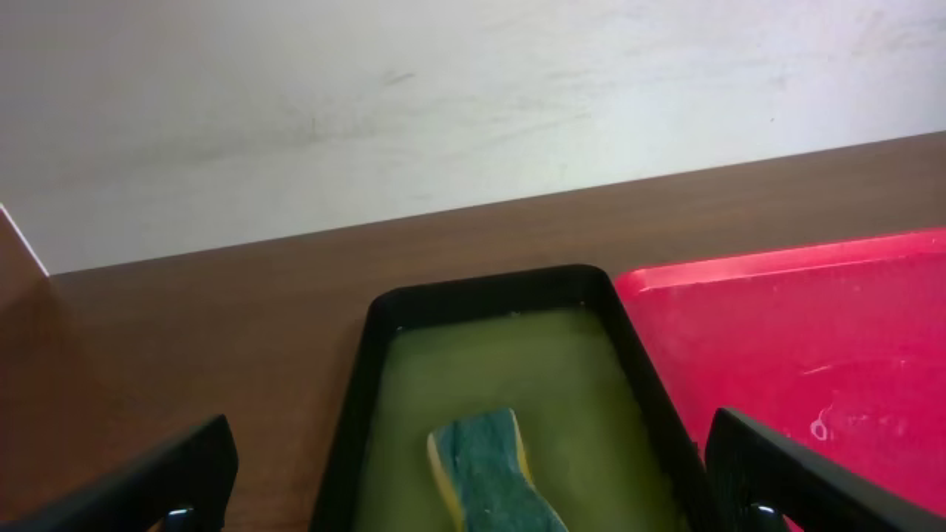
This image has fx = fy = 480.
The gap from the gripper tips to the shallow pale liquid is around 10.4 in.
